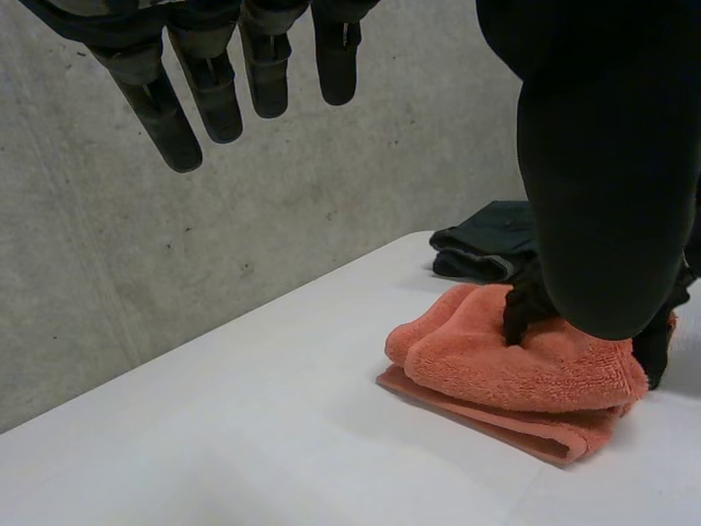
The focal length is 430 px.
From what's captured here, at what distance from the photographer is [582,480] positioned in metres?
0.285

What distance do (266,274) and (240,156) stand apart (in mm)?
208

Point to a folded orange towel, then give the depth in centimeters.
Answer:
(516,368), 33.6 centimeters

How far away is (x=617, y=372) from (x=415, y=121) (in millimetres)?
816

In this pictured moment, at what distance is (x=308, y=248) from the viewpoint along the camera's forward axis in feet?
2.696

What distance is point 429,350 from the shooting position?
38.7 cm

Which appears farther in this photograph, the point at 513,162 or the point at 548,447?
the point at 513,162

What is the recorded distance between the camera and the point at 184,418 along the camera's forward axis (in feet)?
1.521

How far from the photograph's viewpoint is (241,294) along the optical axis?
73.8 centimetres

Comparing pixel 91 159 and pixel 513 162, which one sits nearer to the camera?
pixel 91 159

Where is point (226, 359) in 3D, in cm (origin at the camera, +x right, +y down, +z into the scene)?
(-17.0, 12.7, 58.2)

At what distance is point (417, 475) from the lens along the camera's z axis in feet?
1.047

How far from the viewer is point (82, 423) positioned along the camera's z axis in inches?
19.91

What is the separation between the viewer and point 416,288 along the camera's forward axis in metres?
0.664

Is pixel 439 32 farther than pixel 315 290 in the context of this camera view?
Yes

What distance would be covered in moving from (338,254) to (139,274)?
0.381 m

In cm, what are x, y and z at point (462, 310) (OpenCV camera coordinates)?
(11.0, 4.4, 42.7)

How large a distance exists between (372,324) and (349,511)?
0.969ft
